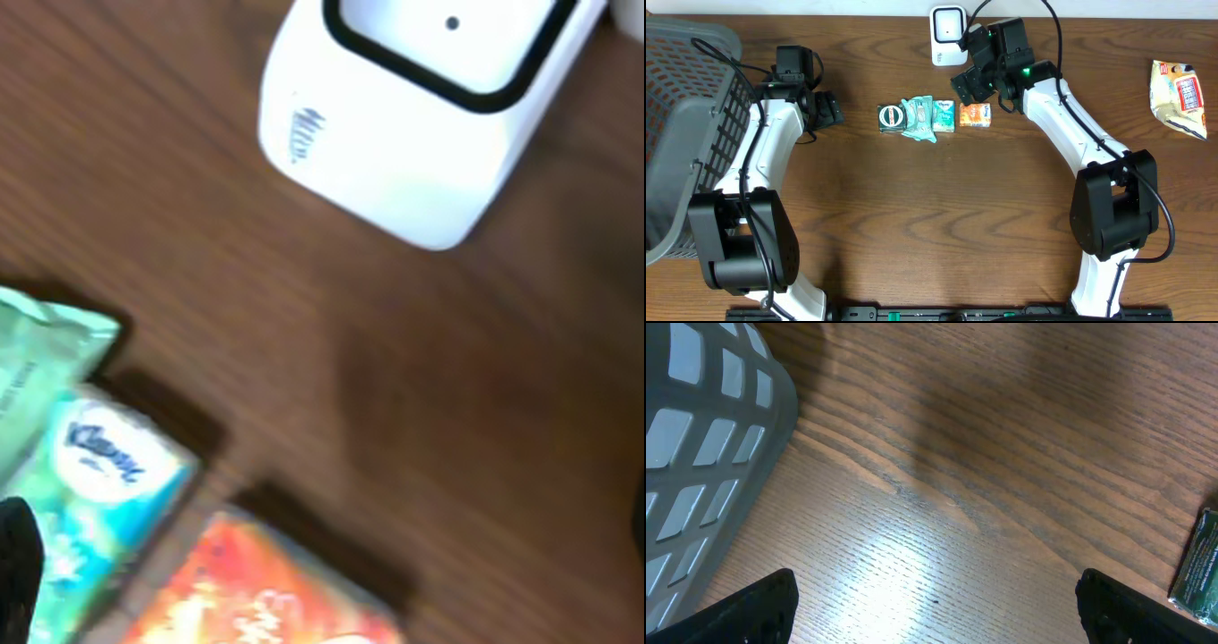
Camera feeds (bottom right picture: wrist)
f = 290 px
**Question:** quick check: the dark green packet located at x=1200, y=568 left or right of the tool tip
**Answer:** right

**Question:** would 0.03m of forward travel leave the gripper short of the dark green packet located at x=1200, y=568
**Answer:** yes

